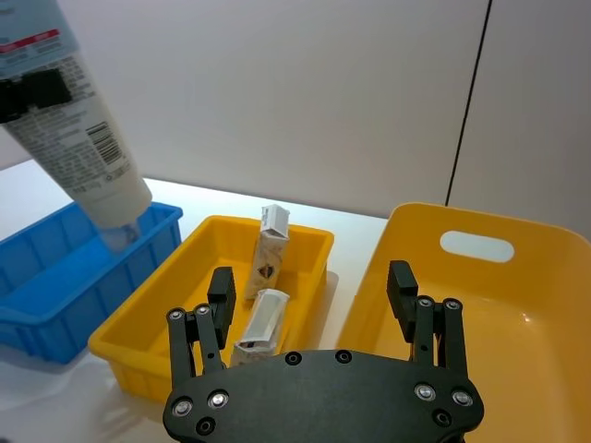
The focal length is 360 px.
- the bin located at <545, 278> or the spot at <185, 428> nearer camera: The spot at <185, 428>.
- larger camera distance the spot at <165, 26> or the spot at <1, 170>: The spot at <1, 170>.
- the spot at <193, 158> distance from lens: 729 millimetres.
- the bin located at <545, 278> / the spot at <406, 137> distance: 270 millimetres.
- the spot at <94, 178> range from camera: 241 millimetres.
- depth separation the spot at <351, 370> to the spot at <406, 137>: 450 millimetres.
